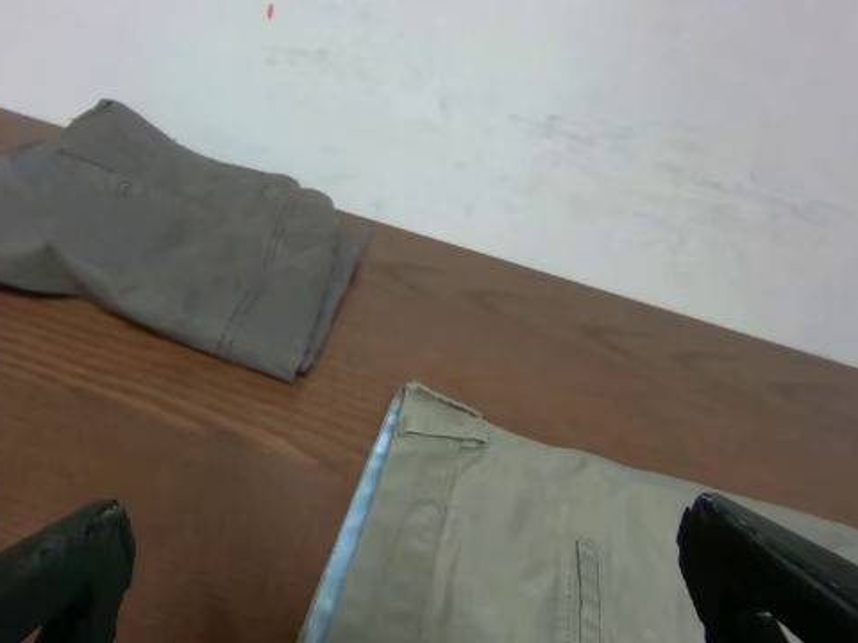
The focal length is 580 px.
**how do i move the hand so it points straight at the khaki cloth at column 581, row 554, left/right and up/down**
Right by 0.091 m, down by 0.172 m

